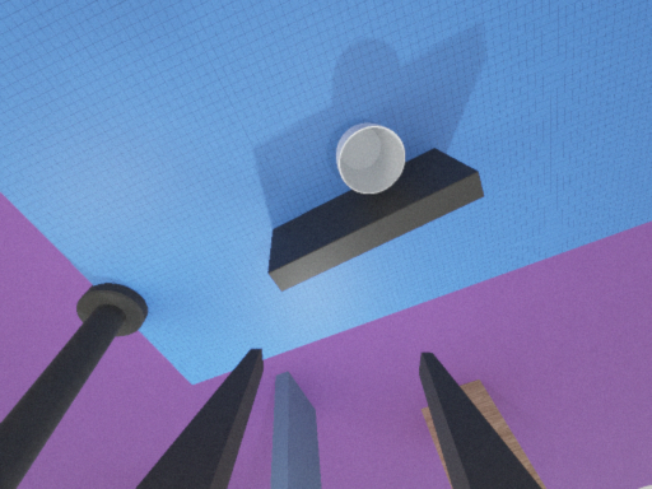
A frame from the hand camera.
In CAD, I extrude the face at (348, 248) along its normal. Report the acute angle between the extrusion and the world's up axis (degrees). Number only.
0
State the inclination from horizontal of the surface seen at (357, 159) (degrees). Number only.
0
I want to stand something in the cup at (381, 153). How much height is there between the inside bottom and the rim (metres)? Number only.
0.063
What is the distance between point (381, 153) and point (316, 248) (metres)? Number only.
0.156
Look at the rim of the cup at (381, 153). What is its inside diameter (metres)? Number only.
0.070
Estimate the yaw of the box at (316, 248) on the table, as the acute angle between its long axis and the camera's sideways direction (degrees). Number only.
26
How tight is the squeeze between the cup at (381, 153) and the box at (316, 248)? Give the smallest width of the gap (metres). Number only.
0.008
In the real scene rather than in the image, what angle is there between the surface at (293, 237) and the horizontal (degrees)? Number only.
90
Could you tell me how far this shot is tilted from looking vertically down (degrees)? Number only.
30
